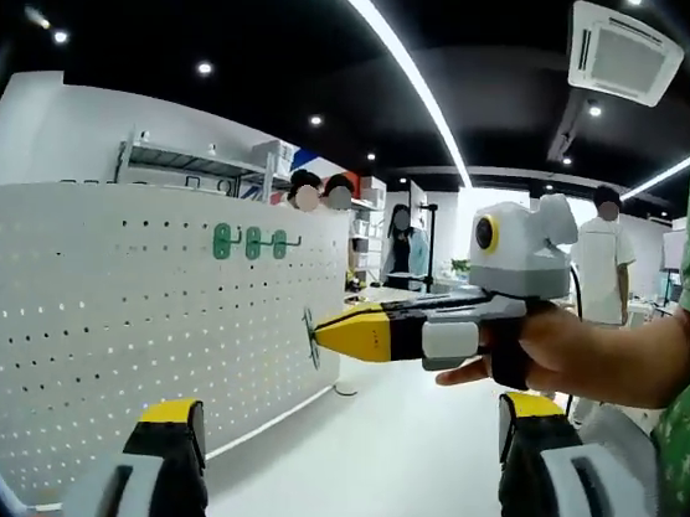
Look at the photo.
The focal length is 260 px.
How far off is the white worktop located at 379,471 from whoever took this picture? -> 28.8cm
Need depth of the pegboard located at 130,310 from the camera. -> 20.3cm
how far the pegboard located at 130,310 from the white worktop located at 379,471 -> 38.9cm
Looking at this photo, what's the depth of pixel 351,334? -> 15.0cm
